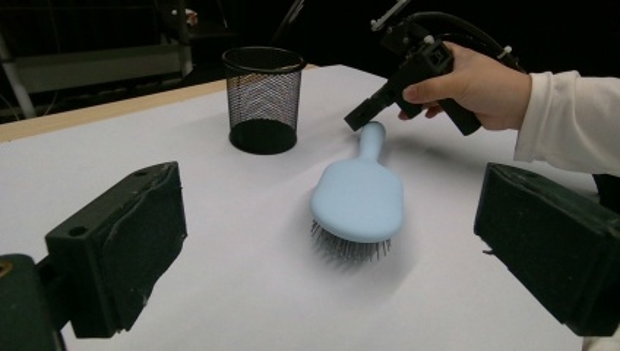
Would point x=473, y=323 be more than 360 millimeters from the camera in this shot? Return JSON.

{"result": false}

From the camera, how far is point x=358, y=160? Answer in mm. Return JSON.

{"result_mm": 306}

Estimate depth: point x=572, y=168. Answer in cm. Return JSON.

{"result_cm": 32.0}

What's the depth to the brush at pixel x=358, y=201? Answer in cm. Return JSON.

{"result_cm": 24.7}

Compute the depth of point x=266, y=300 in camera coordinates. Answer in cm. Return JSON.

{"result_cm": 21.4}

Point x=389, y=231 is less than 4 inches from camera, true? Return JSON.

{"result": false}

